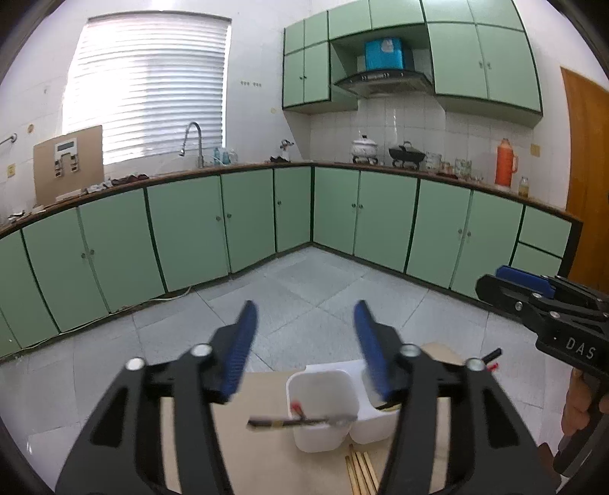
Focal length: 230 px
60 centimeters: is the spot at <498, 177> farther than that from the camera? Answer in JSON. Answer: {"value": true}
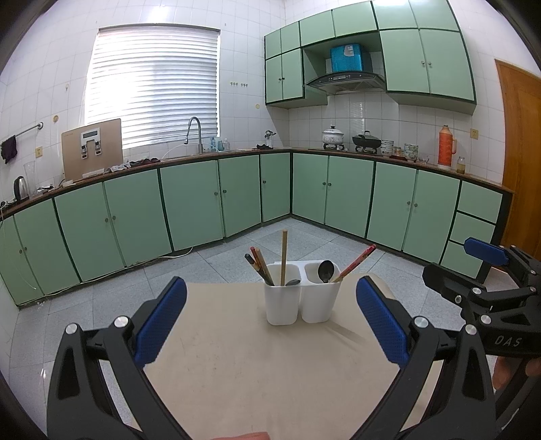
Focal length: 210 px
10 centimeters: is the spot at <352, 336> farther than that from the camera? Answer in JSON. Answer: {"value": true}
